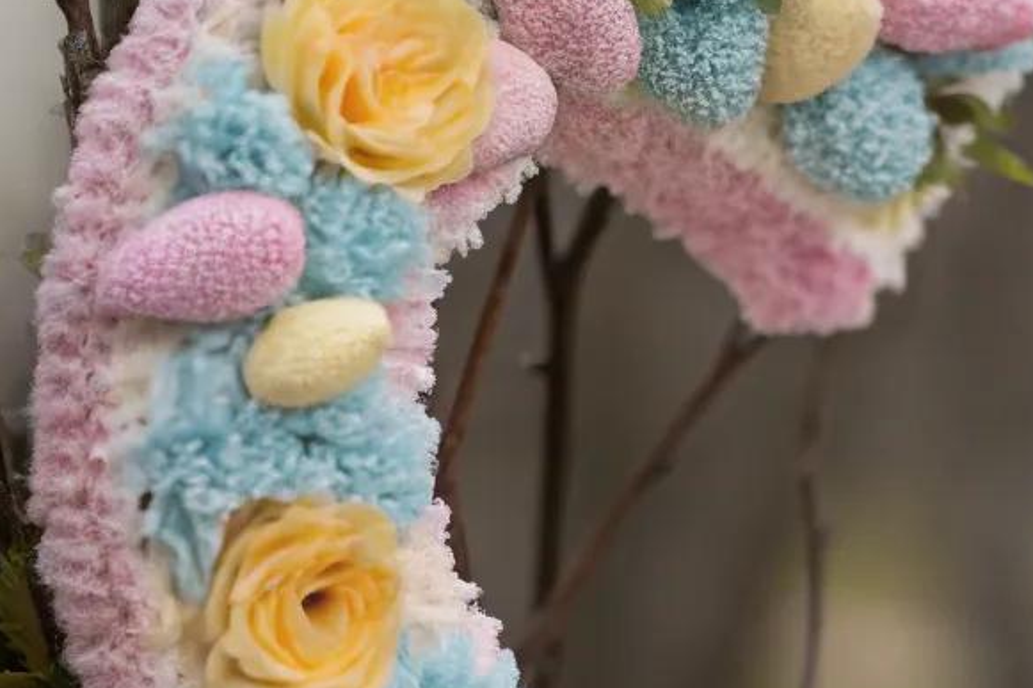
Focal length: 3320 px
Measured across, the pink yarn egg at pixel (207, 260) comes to 2.3 cm.
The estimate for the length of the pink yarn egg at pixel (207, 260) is 3.8 cm.
